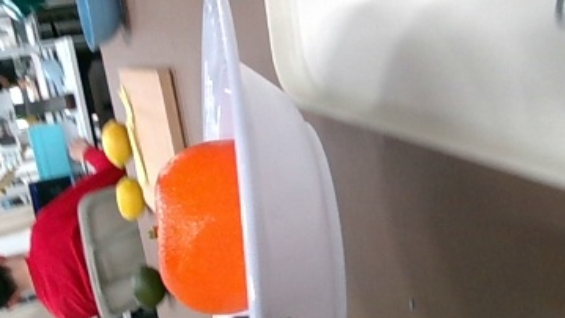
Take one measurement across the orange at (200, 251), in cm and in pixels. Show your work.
Real size ≈ 5.8 cm
Edge pixels: (192, 147), (205, 312)
Size in the image = √((205 − 192)² + (312 − 147)²) = 166 px
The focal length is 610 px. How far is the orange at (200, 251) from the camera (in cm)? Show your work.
Distance = focal length × real size ÷ size in the image = 610 × 5.8 ÷ 166 = 21.3 cm
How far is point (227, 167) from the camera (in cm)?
20.7
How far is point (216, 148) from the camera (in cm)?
21.5
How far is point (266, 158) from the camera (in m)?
0.177
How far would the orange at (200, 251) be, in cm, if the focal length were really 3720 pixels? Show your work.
Distance = focal length × real size ÷ size in the image = 3720 × 5.8 ÷ 166 = 130.0 cm
